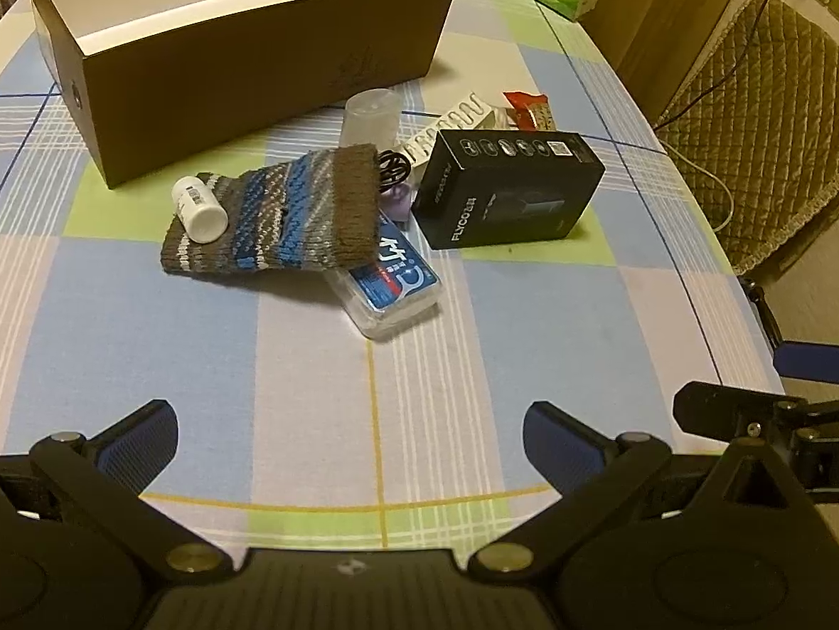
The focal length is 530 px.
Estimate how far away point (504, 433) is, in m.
0.308
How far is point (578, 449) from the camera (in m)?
0.103
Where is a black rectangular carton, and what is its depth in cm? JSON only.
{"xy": [508, 187], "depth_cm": 35.0}
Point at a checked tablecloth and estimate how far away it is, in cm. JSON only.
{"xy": [81, 322], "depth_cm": 30.3}
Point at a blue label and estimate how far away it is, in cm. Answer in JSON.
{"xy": [390, 290], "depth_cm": 32.0}
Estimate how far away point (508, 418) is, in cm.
31.4
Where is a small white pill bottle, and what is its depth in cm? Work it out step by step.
Pixel: (200, 208)
Edge pixels: (178, 219), (217, 199)
Apparent size = √((217 - 178)² + (219 - 199)²) = 44 px
Actual size ≈ 2.7 cm
Depth = focal length × actual size / apparent size = 530 × 2.7 / 44 = 32.5 cm
